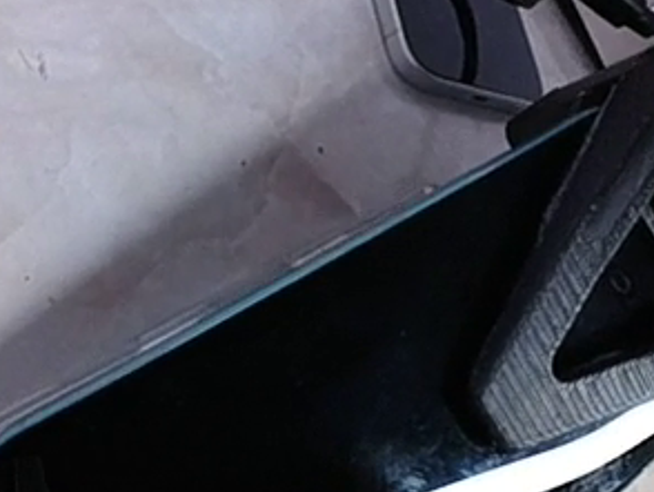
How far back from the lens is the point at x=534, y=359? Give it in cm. I'd estimate 12.8 cm.
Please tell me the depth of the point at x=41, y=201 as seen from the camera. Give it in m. The point at x=41, y=201 sits about 0.139 m away.
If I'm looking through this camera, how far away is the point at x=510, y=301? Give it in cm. It's about 13.4 cm away.
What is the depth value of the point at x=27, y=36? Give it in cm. Its depth is about 14.8 cm.
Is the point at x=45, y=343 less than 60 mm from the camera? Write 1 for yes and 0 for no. 0
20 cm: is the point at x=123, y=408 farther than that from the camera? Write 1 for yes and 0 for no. 0
